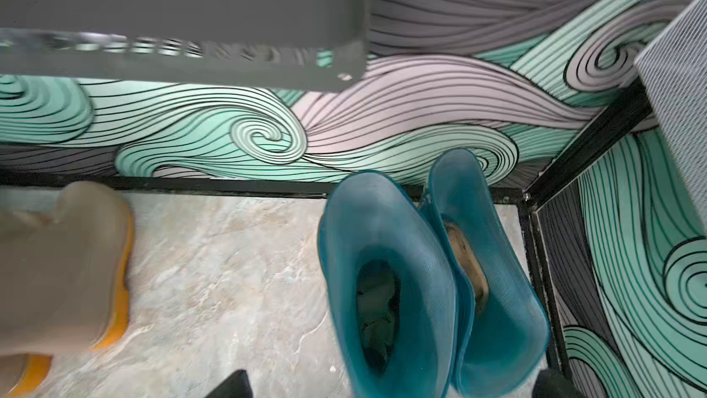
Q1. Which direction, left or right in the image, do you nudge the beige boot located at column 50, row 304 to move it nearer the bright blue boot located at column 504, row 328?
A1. right

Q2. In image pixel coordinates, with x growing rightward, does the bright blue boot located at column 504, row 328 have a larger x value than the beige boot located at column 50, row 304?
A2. yes

